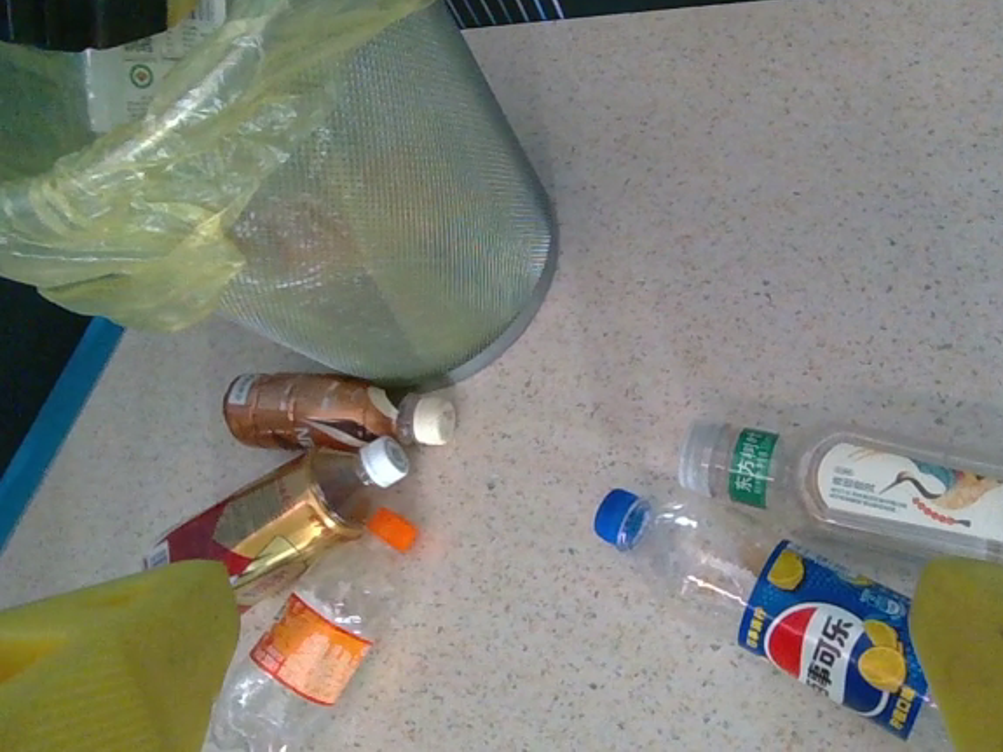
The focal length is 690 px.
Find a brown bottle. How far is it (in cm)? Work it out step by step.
Location: (272, 410)
Endpoints: (223, 409), (454, 416)
Apparent size = √((454 − 223)² + (416 − 409)²) = 231 px
True size ≈ 16.5 cm
Depth = focal length × true size / apparent size = 690 × 16.5 / 231 = 49.3 cm
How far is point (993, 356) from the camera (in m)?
0.368
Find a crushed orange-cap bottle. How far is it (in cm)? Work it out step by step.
Location: (389, 526)
Endpoints: (374, 516), (414, 543)
Apparent size = √((414 − 374)² + (543 − 516)²) = 48 px
True size ≈ 3.1 cm
Depth = focal length × true size / apparent size = 690 × 3.1 / 48 = 44.6 cm
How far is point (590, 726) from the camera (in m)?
0.365
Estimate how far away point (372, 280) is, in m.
0.371
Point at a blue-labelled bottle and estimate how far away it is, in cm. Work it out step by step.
Location: (824, 622)
Endpoints: (758, 654), (813, 555)
Apparent size = √((813 − 758)² + (654 − 555)²) = 113 px
True size ≈ 5.2 cm
Depth = focal length × true size / apparent size = 690 × 5.2 / 113 = 31.8 cm
